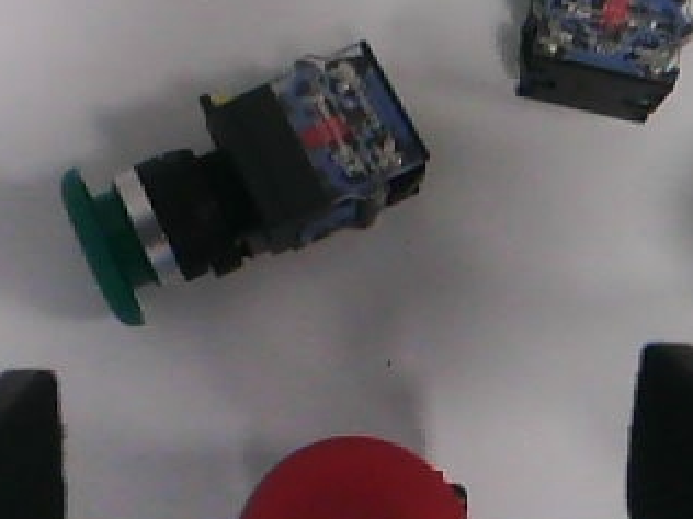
The spot at 137,360 lies at roughly 26.5cm from the camera.
Along the camera's viewing axis, the spot at 663,318 is 26.1cm out.
Seen from the camera, the spot at 112,47 lies at a depth of 28.2cm.
The distance from the camera to the spot at 205,182 comes out to 24.1cm.
The estimated depth of the spot at 498,515 from the camera is 25.4cm.
From the lens, the spot at 470,112 is about 27.3cm away.
